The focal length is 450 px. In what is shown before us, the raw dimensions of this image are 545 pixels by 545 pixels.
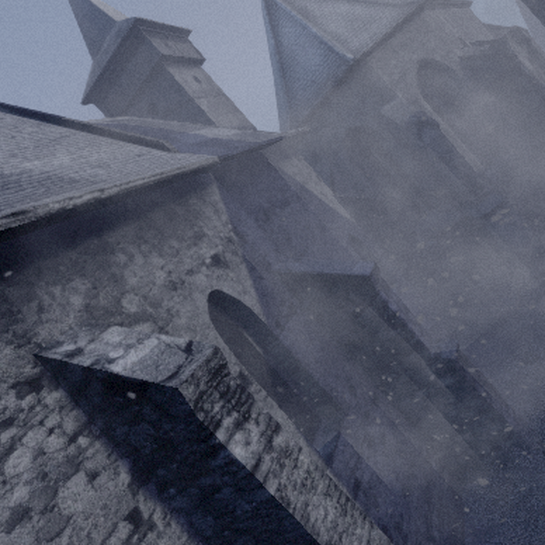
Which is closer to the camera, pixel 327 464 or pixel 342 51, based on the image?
pixel 327 464

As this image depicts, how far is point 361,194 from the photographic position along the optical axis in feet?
46.5

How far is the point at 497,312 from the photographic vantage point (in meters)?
12.4

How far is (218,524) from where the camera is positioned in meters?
3.99

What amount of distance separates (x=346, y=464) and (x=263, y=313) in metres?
2.37

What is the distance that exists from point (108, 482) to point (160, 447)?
0.54m

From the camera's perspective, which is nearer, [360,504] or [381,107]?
[360,504]

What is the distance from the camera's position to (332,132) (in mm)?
13749

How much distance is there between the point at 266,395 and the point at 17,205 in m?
3.70

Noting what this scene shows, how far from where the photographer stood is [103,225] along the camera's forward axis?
5566 mm

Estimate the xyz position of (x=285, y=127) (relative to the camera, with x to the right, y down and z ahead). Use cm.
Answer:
(41, -502, 1539)

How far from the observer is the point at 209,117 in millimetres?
17912

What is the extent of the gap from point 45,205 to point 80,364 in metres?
1.73

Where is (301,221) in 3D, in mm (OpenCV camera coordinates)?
(658, -1247, 10824)

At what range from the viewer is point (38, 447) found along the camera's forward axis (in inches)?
142

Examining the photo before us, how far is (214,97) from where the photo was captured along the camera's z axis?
19431 millimetres

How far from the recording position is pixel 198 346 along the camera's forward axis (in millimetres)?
4063

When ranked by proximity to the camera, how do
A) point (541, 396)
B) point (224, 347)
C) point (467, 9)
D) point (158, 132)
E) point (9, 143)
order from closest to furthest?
1. point (224, 347)
2. point (9, 143)
3. point (541, 396)
4. point (158, 132)
5. point (467, 9)

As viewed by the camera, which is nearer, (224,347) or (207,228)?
(224,347)

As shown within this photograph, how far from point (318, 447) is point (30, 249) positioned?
15.3 ft

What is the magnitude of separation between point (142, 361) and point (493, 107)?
1310 centimetres

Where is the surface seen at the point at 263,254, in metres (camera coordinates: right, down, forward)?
(-0.18, -0.32, 7.92)

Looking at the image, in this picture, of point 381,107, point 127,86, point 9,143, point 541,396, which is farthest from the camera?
point 127,86
